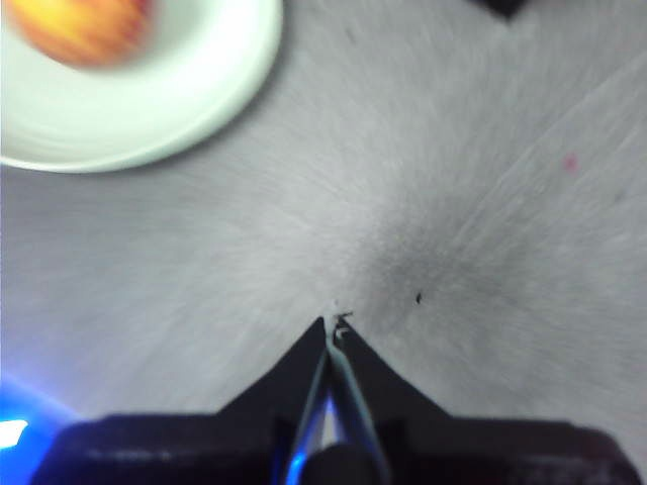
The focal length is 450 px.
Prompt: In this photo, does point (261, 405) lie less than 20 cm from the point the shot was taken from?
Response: yes

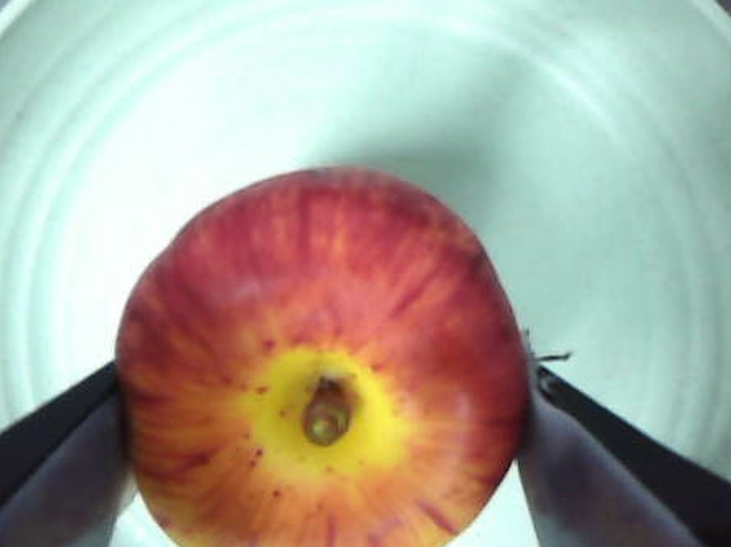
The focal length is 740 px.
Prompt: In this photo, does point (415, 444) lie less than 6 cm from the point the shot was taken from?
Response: no

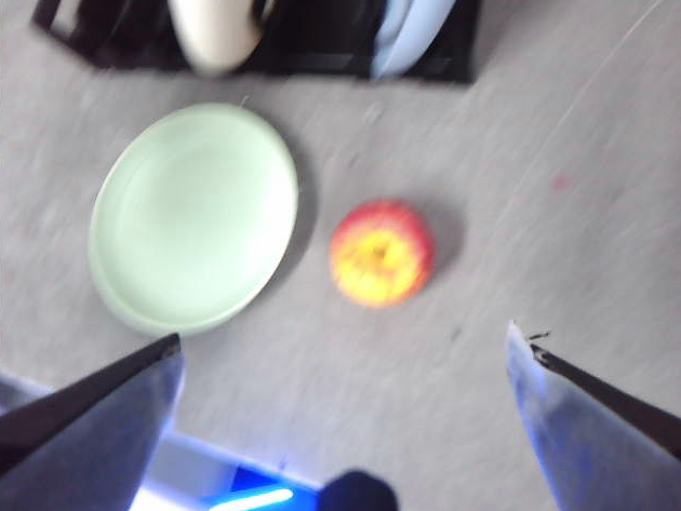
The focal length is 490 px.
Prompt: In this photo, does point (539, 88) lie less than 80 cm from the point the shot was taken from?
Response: yes

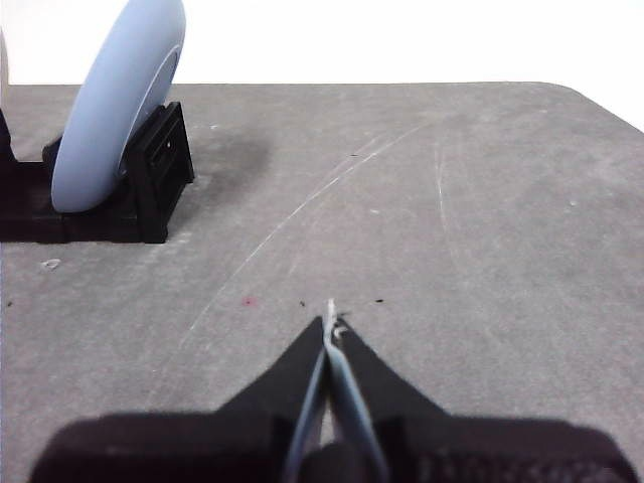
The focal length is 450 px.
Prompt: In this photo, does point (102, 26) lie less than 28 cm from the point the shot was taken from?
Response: no

